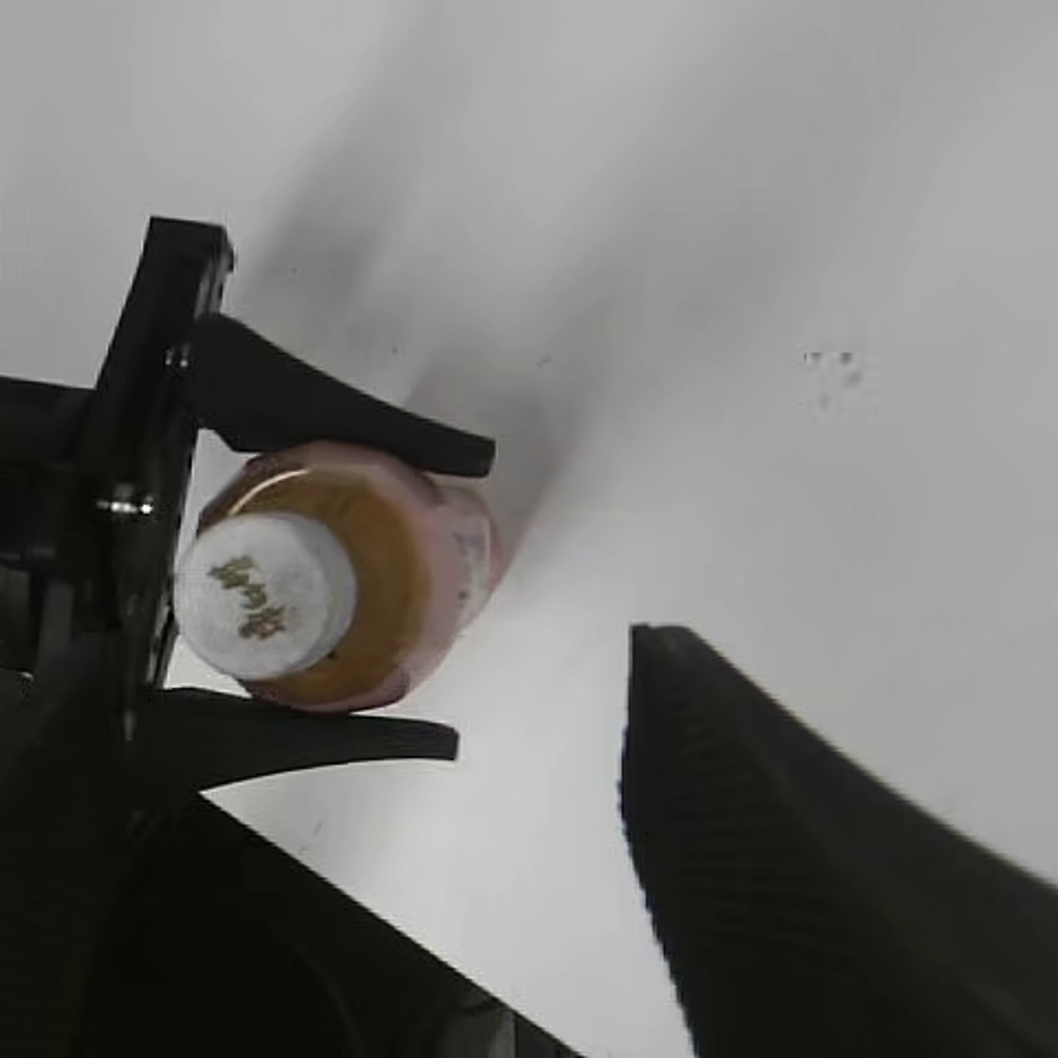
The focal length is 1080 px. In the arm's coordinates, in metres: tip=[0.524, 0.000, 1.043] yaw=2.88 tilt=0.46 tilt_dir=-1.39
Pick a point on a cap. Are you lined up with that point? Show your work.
Cap: pixel (263, 602)
Spot straight below the gripper: (522, 545)
Gap right in the picture ≈ -0.030 m
Gap up in the picture ≈ 0.007 m (as if seen from straight overhead; perspective puts the point's pixel below the landing spot)
Picture right, in the arm's axes = (cos(yaw), sin(yaw)) = (cos(2.88), sin(2.88)) = (-0.966, 0.259)
Picture up, in the arm's axes = (-sin(yaw), cos(yaw)) = (-0.259, -0.966)
Move = gap right * picture right + gap up * picture up = -0.030 * (-0.966, 0.259) + 0.007 * (-0.259, -0.966) = (0.027, -0.015) m
New position = tip + move = (0.524, 0.000) + (0.027, -0.015) = (0.551, -0.015) m
Distance to move = sqrt(0.027^2 + (-0.015)^2) = 0.031 m
Lined up (within 0.02 m)? 0.031 >= 0.02, so no
